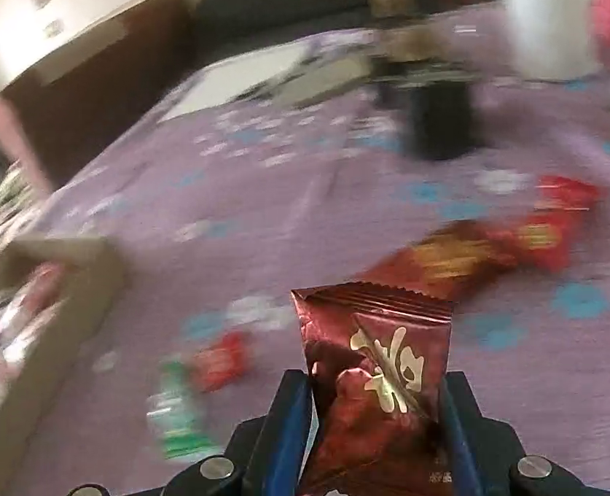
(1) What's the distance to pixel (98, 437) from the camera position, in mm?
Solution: approximately 225 millimetres
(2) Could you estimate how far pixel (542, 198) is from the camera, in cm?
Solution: approximately 24.0 centimetres
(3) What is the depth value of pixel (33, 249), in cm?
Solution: approximately 39.2 centimetres
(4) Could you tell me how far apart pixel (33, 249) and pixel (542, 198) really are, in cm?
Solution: approximately 44.3 centimetres
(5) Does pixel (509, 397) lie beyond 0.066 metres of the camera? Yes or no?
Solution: yes
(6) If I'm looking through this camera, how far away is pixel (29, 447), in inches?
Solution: approximately 9.3 inches
